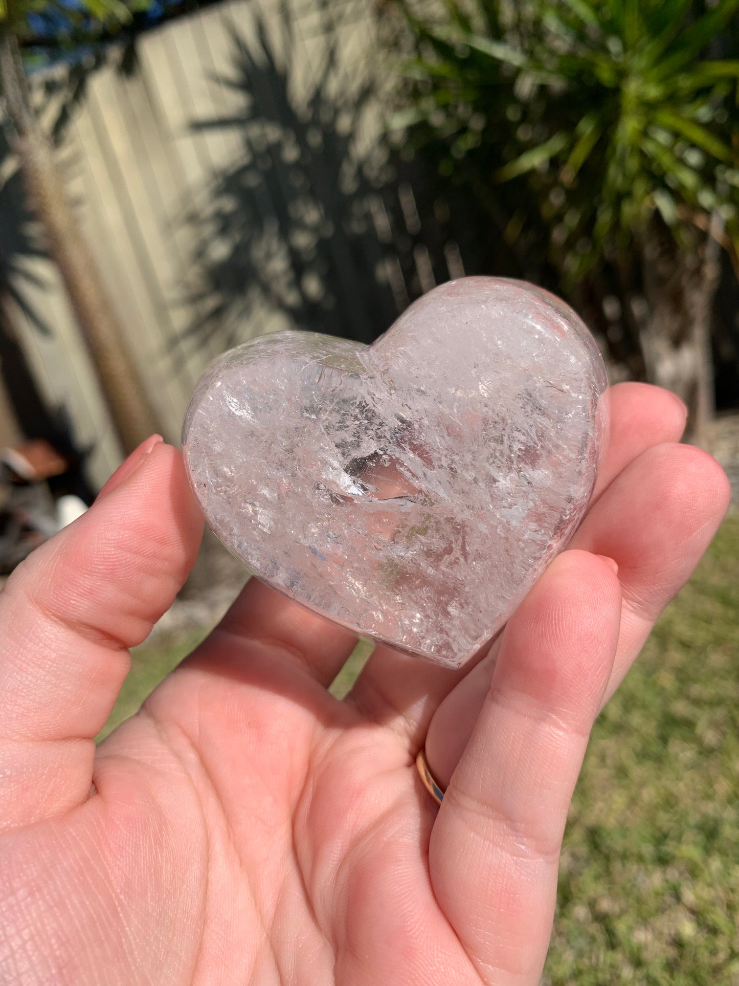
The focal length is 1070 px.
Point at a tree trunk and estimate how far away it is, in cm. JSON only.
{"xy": [682, 323], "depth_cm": 383.1}
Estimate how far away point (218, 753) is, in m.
1.821
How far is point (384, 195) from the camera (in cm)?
418.8
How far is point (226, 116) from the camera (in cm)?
406.2
